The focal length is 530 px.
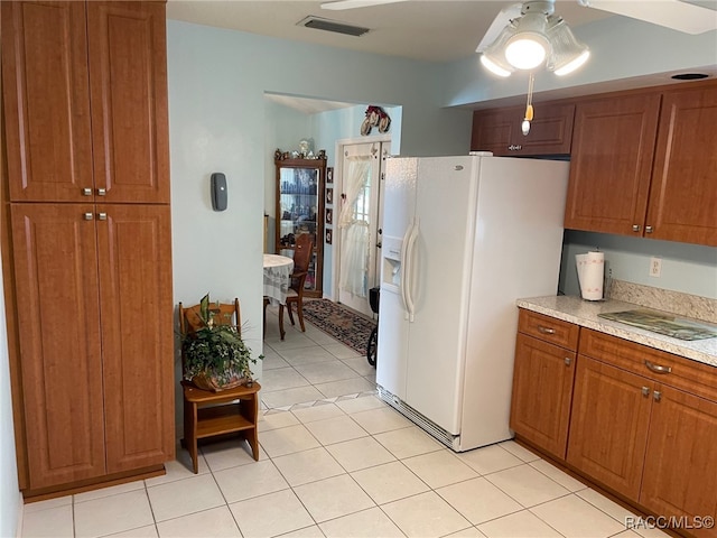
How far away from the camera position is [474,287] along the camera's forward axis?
116 inches

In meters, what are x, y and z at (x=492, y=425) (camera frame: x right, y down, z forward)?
(0.80, 0.93, 3.19)

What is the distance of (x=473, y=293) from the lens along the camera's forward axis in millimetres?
2955

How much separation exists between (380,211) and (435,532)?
3698mm

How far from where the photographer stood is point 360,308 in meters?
6.08

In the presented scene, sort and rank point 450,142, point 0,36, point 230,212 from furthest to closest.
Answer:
1. point 450,142
2. point 230,212
3. point 0,36

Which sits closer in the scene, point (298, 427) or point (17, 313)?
point (17, 313)

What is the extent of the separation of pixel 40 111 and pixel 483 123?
2767 millimetres

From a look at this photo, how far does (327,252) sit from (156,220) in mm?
4235

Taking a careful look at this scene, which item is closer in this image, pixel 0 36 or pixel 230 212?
pixel 0 36

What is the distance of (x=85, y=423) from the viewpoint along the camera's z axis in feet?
8.25

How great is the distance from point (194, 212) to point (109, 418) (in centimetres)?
116

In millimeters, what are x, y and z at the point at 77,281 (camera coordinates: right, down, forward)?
(-1257, 58, 2393)

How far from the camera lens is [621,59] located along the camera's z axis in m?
2.57

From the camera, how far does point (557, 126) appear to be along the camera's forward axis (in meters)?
3.23

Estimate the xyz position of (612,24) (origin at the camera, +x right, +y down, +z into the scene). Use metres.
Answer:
(1.23, -1.19, 2.60)

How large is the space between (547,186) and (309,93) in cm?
152

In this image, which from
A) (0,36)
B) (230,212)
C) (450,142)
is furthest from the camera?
(450,142)

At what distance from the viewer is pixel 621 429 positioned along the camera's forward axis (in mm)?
2564

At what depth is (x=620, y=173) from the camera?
9.41ft

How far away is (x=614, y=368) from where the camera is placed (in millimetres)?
2576

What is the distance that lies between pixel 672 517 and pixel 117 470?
102 inches
